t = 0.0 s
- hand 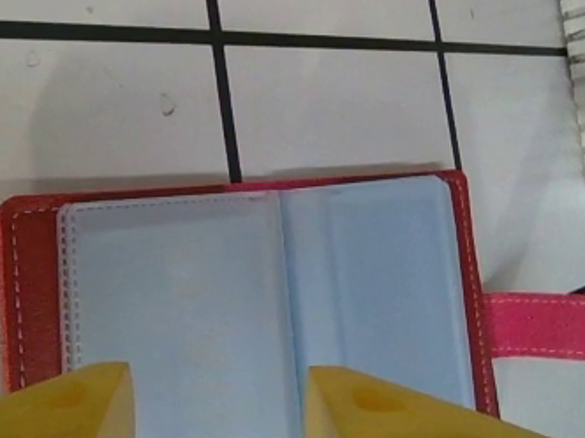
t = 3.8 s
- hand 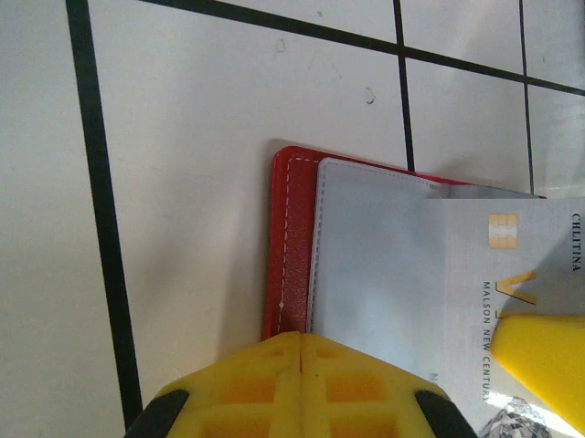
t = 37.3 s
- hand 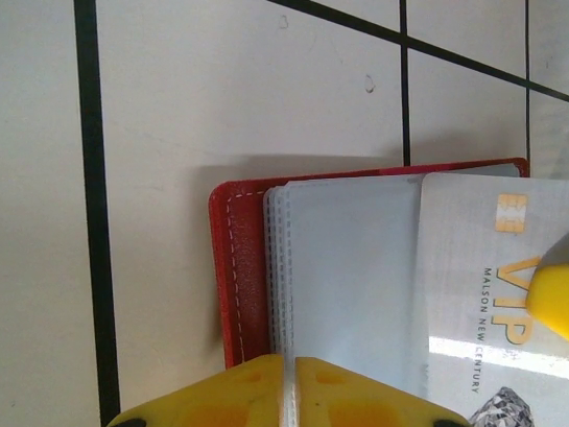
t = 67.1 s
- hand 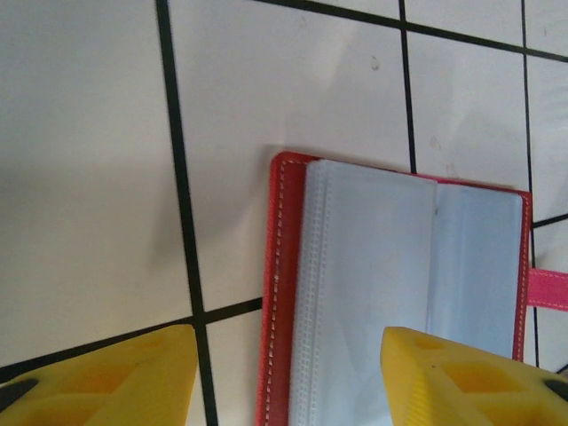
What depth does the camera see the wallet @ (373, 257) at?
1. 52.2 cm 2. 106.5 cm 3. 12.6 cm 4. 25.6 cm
3
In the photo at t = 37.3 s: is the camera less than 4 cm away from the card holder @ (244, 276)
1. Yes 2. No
2
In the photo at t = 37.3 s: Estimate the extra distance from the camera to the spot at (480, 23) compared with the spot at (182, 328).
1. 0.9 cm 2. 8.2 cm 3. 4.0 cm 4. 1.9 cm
2
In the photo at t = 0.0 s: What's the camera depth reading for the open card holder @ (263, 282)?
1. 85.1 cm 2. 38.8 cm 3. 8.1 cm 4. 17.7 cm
4
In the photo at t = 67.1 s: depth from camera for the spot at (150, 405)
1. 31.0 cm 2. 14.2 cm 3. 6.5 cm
3
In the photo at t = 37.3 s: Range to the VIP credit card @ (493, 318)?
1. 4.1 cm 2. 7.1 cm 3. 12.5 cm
3
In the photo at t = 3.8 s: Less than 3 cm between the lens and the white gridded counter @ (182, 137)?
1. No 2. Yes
1
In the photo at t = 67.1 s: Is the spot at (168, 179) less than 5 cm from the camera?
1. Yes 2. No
2
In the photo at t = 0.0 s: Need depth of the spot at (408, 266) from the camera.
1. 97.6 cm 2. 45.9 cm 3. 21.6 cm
3
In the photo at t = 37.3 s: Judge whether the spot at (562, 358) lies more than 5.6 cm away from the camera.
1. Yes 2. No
1
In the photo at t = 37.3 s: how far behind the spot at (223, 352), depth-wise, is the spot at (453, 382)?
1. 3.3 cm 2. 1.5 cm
1
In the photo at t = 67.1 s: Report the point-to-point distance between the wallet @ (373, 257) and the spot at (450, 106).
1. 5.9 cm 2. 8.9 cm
2
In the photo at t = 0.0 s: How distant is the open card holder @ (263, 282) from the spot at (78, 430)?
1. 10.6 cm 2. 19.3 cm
1
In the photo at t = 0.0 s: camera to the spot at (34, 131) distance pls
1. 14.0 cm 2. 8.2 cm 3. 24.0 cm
1
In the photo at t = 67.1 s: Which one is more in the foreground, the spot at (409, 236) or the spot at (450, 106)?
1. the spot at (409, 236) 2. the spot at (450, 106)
1
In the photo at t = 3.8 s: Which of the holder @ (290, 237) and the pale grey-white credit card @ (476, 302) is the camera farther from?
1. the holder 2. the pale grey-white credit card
2
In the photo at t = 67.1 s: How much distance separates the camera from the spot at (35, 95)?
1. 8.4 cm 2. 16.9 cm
1
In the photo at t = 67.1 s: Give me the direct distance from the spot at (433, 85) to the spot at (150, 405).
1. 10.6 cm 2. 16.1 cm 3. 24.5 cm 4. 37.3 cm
2
